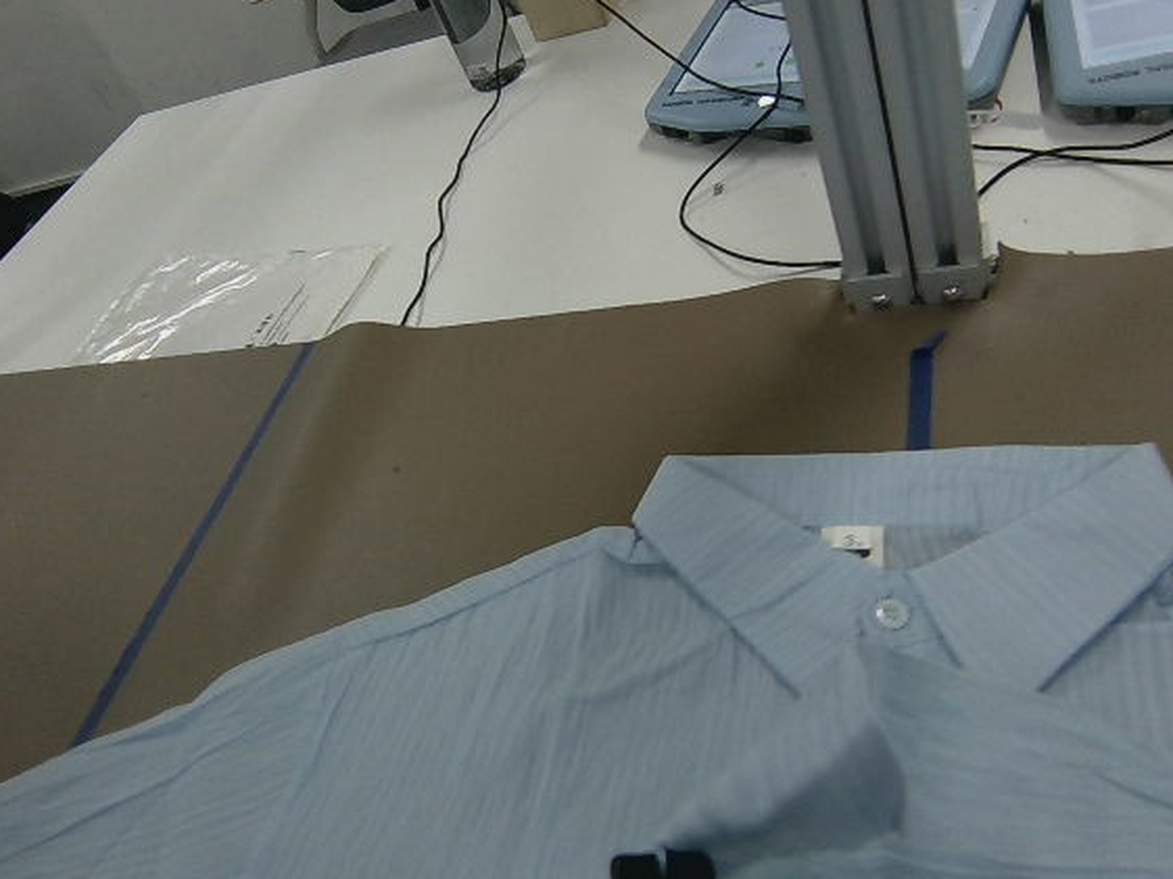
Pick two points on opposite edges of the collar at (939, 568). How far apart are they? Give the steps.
Physical span ≈ 18.5 cm
Edge pixels: (677, 572), (1168, 565)
Apparent span = sqrt((1168 - 677)^2 + (572 - 565)^2) = 491 px
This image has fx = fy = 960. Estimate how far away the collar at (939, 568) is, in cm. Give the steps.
Depth = focal length * physical span / apparent span = 960 * 18.5 / 491 = 36.2 cm
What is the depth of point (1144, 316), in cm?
42.5
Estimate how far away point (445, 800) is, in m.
0.388
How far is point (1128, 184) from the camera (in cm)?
62.8
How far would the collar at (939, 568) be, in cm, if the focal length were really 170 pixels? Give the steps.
Depth = focal length * physical span / apparent span = 170 * 18.5 / 491 = 6.4 cm
